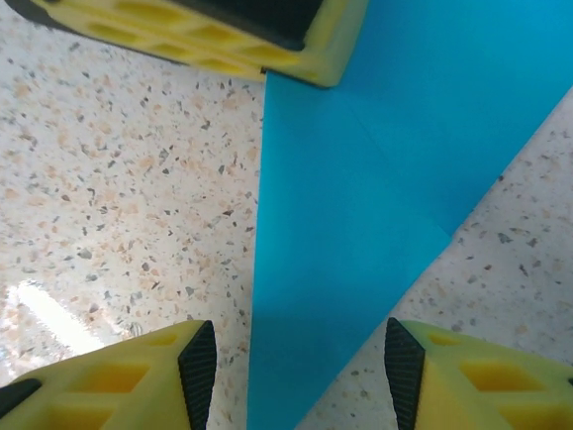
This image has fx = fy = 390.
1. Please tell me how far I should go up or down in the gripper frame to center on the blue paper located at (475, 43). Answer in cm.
up: 6.0
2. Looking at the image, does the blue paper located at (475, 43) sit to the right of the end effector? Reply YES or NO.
YES.
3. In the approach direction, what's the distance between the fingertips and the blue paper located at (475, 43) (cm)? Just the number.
8.7
